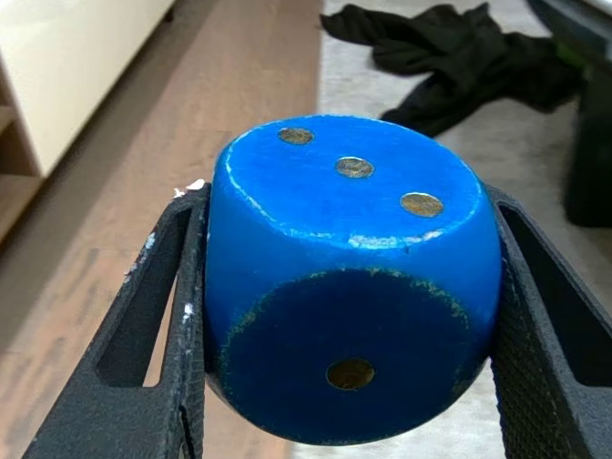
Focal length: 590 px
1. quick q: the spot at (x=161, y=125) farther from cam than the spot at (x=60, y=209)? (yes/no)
Yes
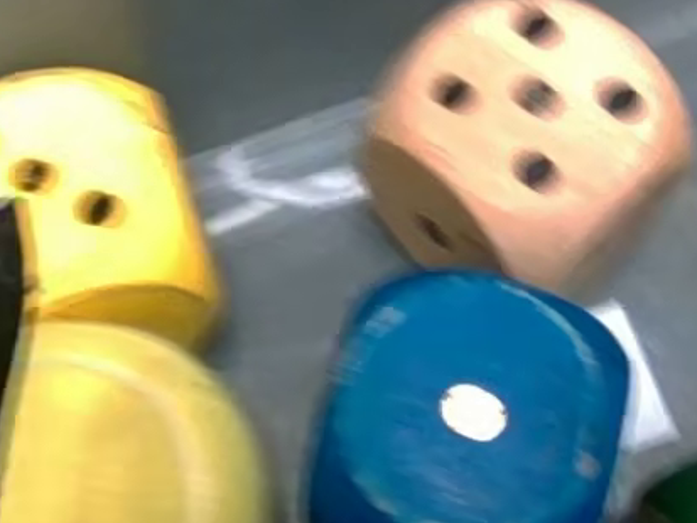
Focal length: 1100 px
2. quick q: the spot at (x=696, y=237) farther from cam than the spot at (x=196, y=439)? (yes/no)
Yes
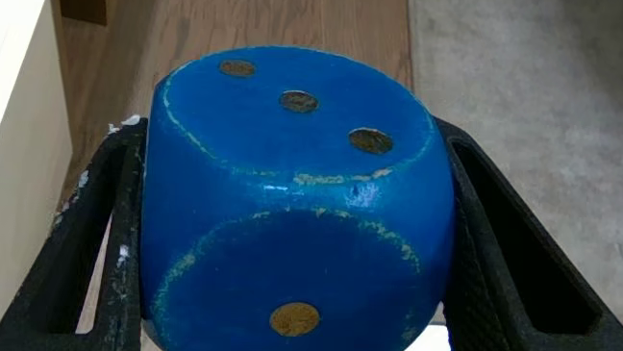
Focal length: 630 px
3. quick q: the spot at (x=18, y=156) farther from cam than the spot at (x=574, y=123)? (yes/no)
No
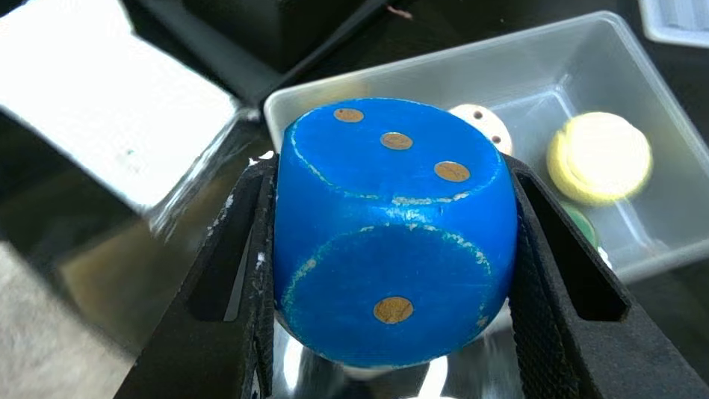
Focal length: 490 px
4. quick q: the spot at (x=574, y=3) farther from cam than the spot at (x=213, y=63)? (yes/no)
Yes
